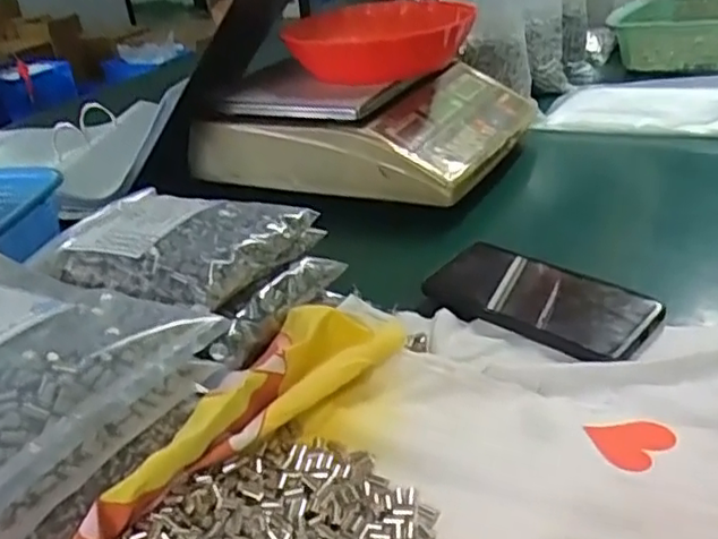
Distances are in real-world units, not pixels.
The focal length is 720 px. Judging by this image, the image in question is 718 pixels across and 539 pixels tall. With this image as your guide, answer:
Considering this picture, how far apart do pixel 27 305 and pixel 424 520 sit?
0.242 m

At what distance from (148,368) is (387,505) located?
14.4 centimetres

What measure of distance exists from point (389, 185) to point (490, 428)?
0.322 meters

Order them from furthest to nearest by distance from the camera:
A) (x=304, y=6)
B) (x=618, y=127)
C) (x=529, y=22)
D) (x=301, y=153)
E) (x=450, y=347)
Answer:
(x=304, y=6), (x=529, y=22), (x=618, y=127), (x=301, y=153), (x=450, y=347)

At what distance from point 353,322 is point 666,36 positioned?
0.737m

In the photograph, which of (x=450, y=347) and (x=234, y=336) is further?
(x=450, y=347)

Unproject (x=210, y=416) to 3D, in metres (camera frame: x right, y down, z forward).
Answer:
(-0.082, 0.081, 0.394)

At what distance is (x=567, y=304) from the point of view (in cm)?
50.9

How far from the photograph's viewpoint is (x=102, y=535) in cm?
35.3

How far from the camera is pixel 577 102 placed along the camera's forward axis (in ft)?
3.035

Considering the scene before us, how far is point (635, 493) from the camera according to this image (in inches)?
14.45

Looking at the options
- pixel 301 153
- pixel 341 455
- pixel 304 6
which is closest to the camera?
pixel 341 455

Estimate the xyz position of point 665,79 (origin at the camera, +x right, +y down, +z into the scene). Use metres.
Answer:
(0.395, -0.244, 0.922)

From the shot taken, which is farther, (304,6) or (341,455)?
(304,6)

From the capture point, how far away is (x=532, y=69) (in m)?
0.964

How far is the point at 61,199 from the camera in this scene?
80.6 centimetres

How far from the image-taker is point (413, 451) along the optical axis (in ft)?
1.344

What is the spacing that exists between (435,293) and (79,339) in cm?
27.3

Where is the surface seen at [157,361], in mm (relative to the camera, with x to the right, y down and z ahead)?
(-105, 48, 375)

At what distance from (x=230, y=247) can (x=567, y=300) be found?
24.0 cm

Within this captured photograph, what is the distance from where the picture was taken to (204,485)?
1.283ft

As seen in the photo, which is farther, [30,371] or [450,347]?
[450,347]

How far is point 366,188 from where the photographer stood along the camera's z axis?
0.705 metres
